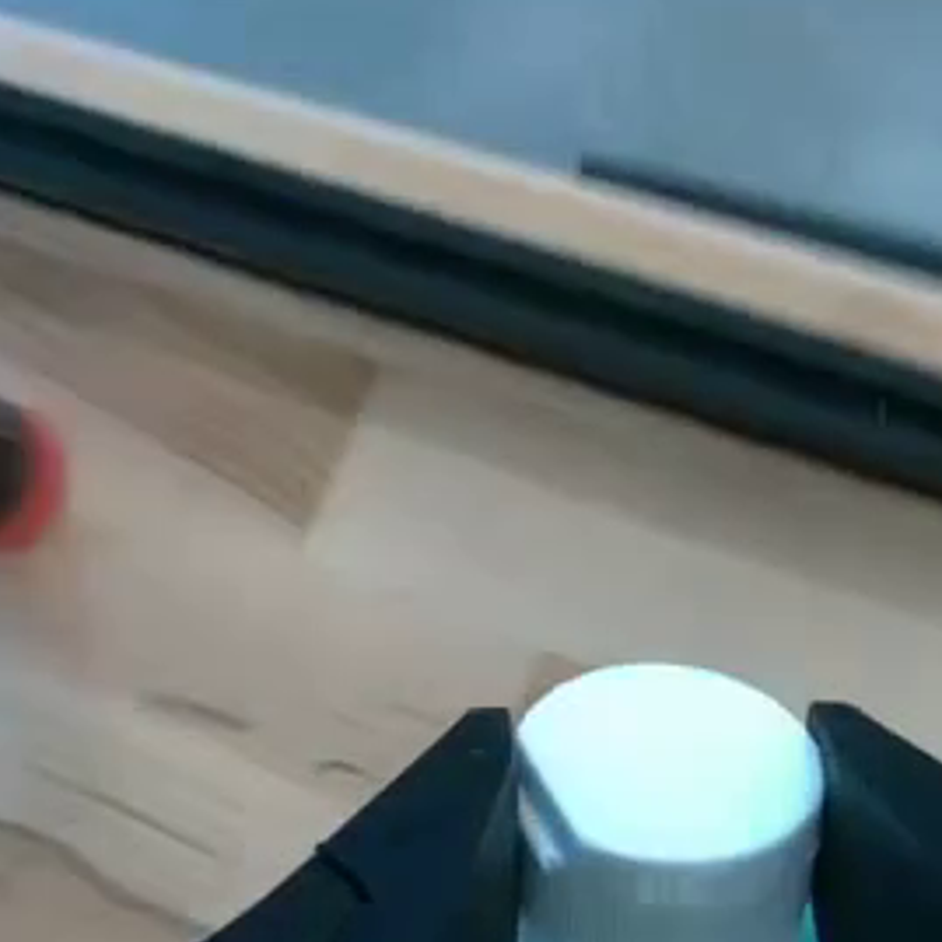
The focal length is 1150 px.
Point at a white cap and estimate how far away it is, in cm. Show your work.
Location: (670, 768)
Endpoints: (530, 856), (814, 856)
Size in the image = 814 − 530 = 284 px
True size ≈ 2.2 cm
Depth = focal length × true size / size in the image = 1150 × 2.2 / 284 = 8.9 cm
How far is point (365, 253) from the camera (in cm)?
23.3
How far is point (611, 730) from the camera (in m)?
0.10
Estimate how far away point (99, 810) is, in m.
0.23
